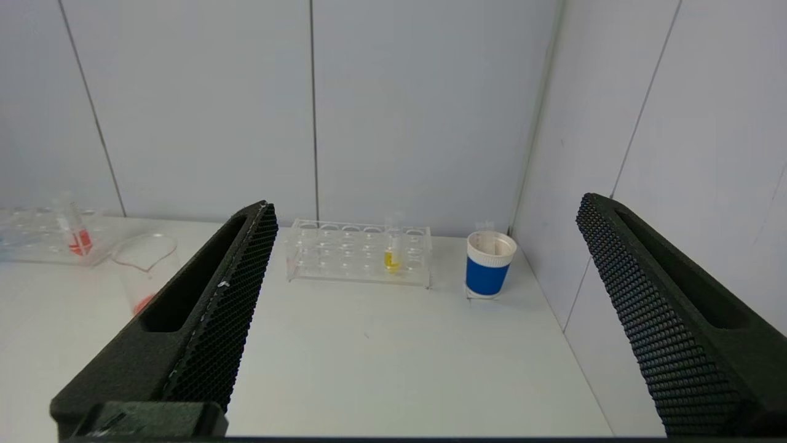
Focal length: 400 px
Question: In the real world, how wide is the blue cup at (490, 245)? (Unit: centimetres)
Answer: 6.4 centimetres.

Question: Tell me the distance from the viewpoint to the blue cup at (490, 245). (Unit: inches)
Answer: 25.2 inches.

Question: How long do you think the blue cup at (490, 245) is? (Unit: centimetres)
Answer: 10.8 centimetres.

